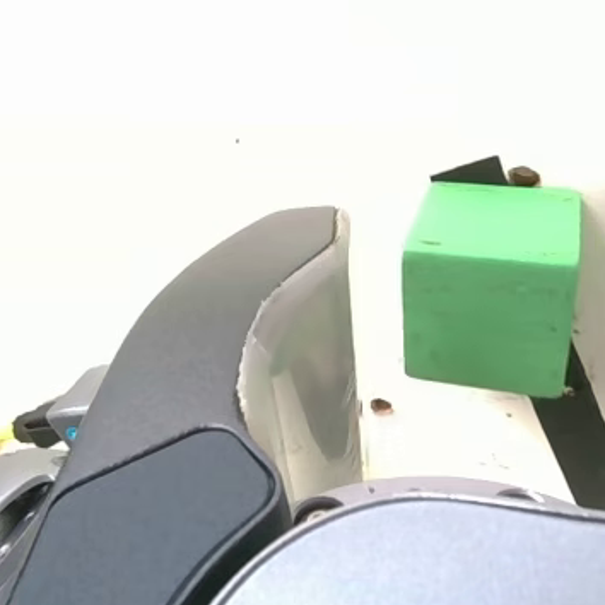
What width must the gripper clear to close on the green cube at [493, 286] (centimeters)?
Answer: 4
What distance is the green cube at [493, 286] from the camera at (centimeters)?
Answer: 16
